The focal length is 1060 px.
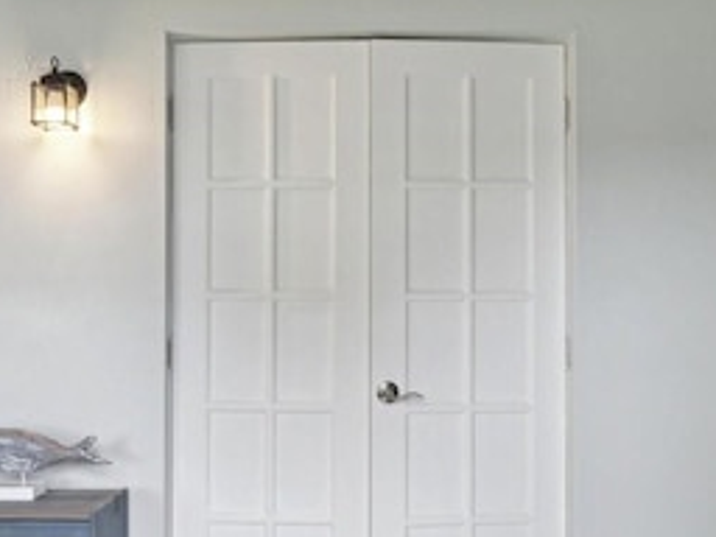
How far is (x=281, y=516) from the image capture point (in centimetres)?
347

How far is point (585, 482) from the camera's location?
340 centimetres

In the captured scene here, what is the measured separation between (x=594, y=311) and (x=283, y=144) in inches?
45.3

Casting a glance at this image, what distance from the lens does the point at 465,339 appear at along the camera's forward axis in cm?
350

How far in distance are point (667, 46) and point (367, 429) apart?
1.57 meters

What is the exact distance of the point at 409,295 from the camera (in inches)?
138

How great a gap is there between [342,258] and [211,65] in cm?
78

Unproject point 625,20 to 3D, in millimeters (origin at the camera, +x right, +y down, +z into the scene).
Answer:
(864, -801, 3461)

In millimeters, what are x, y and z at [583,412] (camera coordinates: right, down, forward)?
(720, 462, 3405)

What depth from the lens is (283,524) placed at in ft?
11.4

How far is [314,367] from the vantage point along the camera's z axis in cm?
349

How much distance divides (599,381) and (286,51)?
1.48 m

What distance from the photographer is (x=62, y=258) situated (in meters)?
3.42

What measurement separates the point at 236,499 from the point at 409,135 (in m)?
1.33

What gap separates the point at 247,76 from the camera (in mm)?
3535

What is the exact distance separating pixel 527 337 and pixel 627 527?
0.68 meters

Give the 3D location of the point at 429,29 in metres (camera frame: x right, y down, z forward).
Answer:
(0.23, -0.78, 3.49)

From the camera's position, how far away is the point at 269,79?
3532mm
